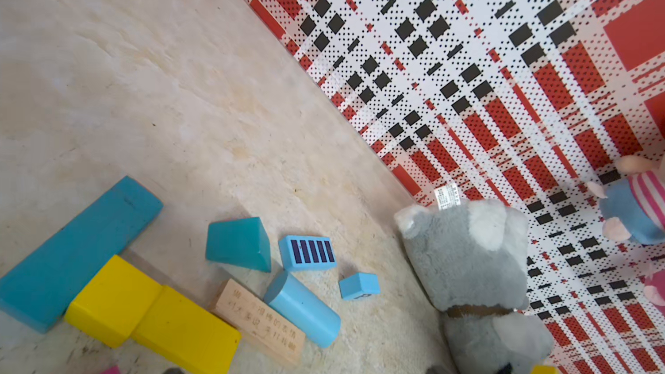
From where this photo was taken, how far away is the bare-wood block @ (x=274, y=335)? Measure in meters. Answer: Approx. 0.216 m
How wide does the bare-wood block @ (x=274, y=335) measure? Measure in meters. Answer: Approx. 0.027 m
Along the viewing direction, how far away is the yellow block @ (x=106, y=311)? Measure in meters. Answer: Approx. 0.145 m
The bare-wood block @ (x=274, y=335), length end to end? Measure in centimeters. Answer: Approx. 7.7 cm
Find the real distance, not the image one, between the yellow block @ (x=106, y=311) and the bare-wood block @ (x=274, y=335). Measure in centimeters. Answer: Approx. 11.0 cm
